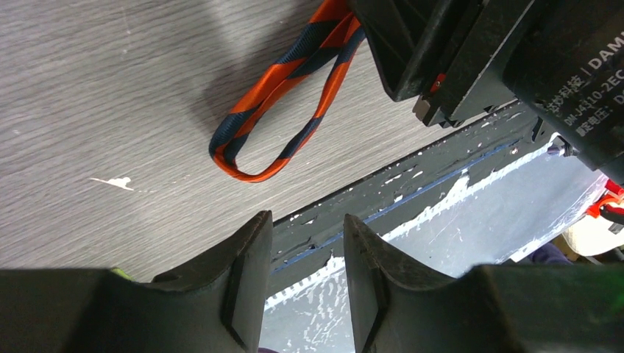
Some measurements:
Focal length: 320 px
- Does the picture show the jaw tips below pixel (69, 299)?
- No.
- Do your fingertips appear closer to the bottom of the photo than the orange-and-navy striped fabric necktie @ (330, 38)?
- Yes.
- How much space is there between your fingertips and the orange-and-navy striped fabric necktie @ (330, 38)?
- 9.9 centimeters in a straight line.
